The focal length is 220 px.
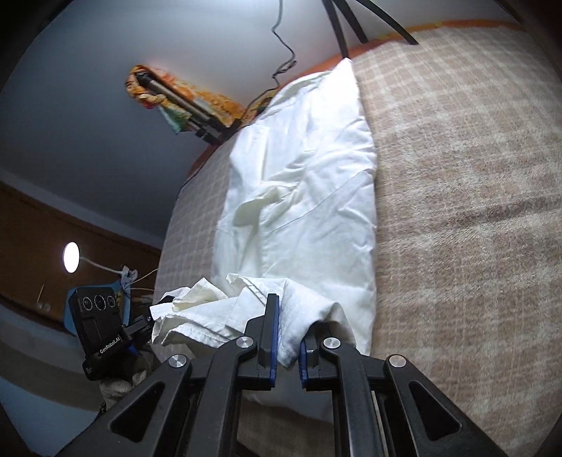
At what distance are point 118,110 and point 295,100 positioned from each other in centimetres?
59.3

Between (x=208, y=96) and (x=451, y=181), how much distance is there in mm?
544

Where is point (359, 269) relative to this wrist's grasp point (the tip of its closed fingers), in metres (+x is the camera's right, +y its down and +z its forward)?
(0.052, -0.018, 0.016)

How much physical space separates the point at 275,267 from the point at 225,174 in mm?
305

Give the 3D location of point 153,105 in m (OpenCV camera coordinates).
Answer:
(-0.318, -0.339, 0.385)

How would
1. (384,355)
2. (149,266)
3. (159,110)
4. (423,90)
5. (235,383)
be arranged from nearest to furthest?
(235,383) → (384,355) → (423,90) → (159,110) → (149,266)

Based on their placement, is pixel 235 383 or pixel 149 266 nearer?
pixel 235 383

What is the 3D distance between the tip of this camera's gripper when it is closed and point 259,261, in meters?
0.086

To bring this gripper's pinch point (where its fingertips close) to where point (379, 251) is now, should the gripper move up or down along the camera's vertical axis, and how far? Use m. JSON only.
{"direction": "up", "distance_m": 0.030}

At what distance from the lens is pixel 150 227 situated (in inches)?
60.01

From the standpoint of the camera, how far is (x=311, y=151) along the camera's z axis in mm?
205

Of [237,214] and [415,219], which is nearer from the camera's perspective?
[415,219]

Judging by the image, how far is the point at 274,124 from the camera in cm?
33.2

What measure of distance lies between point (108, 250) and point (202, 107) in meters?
1.599

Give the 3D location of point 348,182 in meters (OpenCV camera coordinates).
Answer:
(0.053, -0.049, 0.166)

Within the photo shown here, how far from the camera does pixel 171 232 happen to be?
1.974 ft

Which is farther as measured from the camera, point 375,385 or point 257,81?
point 257,81

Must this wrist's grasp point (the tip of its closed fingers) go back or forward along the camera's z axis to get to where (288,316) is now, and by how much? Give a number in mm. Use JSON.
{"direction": "back", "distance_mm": 28}

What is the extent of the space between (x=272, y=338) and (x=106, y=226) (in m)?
1.988

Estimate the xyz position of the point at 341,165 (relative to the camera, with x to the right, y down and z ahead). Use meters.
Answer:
(0.050, -0.068, 0.176)

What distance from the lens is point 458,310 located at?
0.341 feet

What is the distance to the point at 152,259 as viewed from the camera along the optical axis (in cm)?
166.0

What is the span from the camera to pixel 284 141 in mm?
294

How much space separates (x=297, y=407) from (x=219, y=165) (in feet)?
1.620

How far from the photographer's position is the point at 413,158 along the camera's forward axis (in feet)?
0.518

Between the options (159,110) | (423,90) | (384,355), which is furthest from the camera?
(159,110)

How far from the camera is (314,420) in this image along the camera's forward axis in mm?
142
